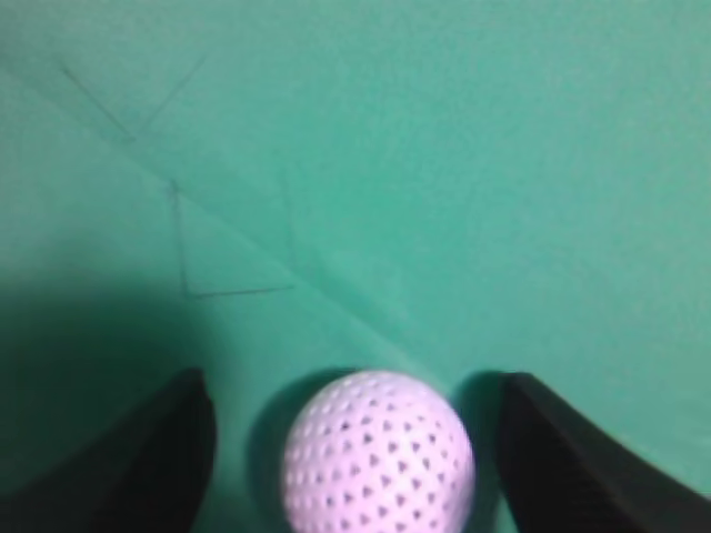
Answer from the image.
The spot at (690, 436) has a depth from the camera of 13 cm.
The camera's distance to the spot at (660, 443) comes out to 13 cm.
